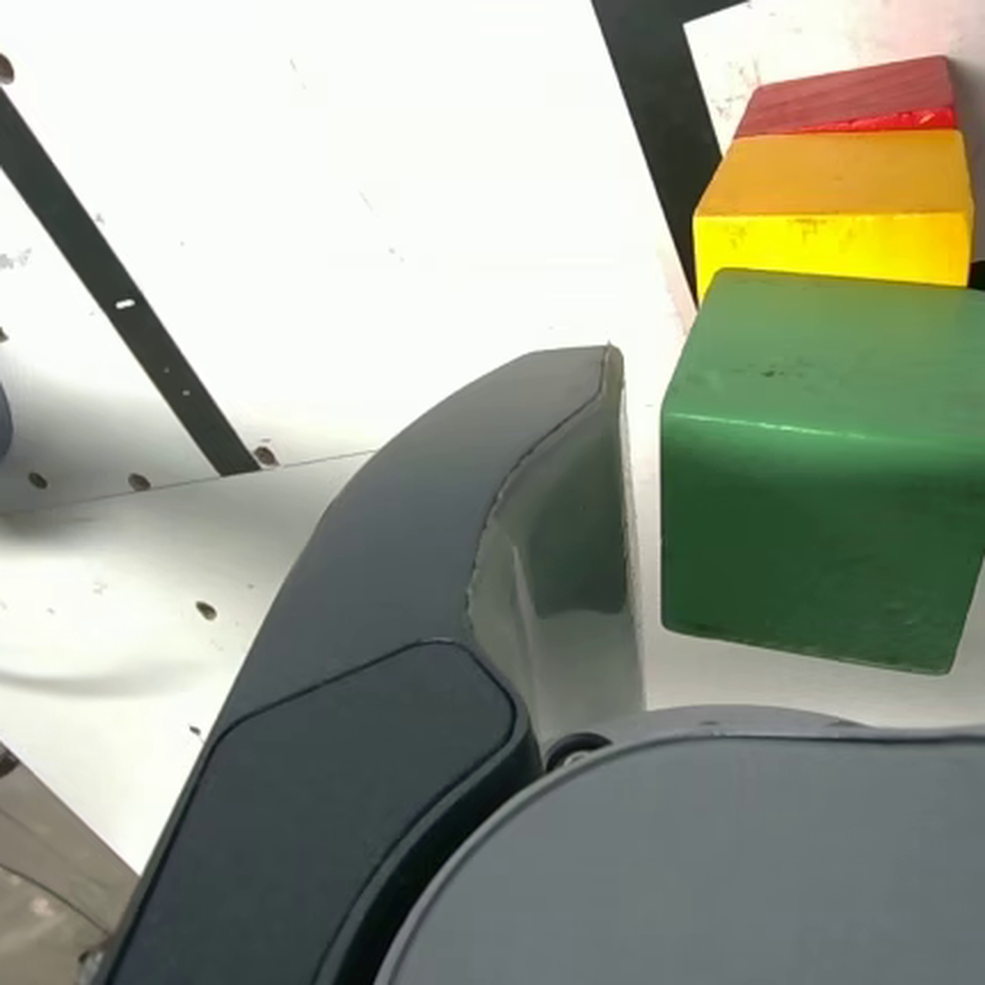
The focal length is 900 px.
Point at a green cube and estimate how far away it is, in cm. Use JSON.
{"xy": [835, 426], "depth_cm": 10.2}
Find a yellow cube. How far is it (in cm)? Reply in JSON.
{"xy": [876, 206], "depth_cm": 12.9}
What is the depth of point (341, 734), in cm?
6.8
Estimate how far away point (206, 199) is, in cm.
25.3
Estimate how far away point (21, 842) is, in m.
2.640
